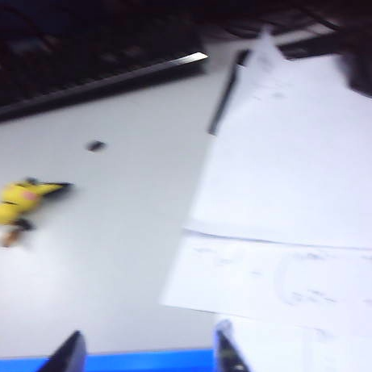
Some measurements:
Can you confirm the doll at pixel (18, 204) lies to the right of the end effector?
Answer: no
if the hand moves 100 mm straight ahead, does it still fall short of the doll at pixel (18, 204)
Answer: yes
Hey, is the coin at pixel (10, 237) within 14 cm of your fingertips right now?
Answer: no
